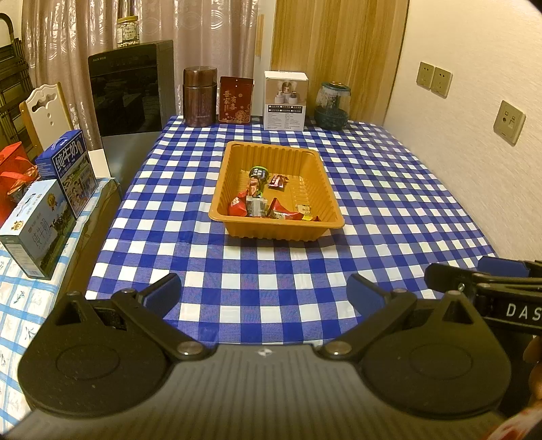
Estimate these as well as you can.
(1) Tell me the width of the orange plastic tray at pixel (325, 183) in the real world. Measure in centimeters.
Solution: 21.6 cm
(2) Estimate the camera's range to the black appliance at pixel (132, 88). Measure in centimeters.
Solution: 82.0 cm
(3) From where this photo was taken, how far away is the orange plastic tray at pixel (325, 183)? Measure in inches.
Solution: 19.1 in
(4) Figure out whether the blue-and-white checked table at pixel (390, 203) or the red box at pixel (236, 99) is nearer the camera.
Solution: The blue-and-white checked table
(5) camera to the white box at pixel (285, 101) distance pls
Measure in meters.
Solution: 0.742 m
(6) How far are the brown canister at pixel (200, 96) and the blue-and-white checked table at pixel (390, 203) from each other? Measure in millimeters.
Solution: 639 mm
